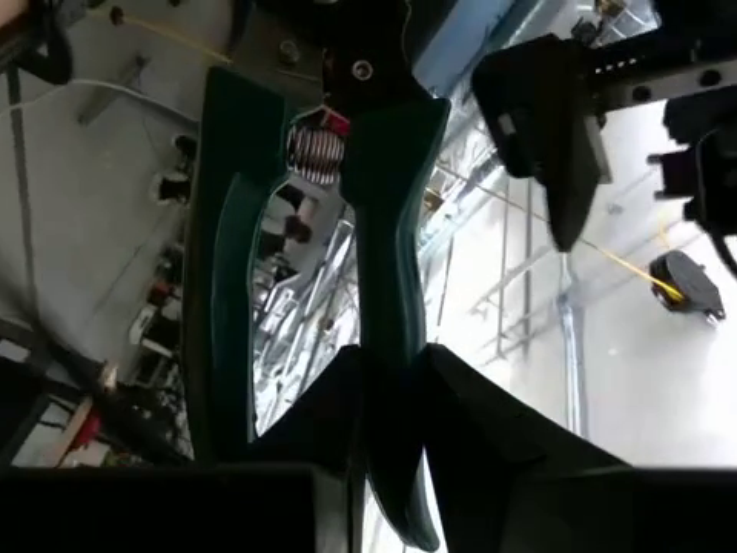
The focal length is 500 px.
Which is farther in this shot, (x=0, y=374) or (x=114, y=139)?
(x=114, y=139)

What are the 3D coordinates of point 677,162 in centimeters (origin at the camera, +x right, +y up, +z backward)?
(13.3, 4.9, -21.8)

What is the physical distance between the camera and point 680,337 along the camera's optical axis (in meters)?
2.226

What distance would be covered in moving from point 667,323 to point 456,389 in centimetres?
263.9

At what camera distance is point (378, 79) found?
0.112m

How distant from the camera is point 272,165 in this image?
0.108 metres

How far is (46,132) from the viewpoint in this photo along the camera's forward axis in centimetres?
253.1

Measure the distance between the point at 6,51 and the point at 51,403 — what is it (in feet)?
8.430

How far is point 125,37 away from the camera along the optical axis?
9.485 ft

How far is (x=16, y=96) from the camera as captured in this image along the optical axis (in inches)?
84.85

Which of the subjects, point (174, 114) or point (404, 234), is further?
point (174, 114)

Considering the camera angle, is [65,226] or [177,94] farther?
[177,94]

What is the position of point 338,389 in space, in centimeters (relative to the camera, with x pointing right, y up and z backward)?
(-0.5, -1.8, -8.0)

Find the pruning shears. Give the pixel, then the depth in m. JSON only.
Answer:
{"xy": [386, 234], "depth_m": 0.102}

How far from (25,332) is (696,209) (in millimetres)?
3086

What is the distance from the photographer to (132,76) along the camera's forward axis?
3.218 m

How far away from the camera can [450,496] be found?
0.079m

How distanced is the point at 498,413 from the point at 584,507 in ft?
0.095
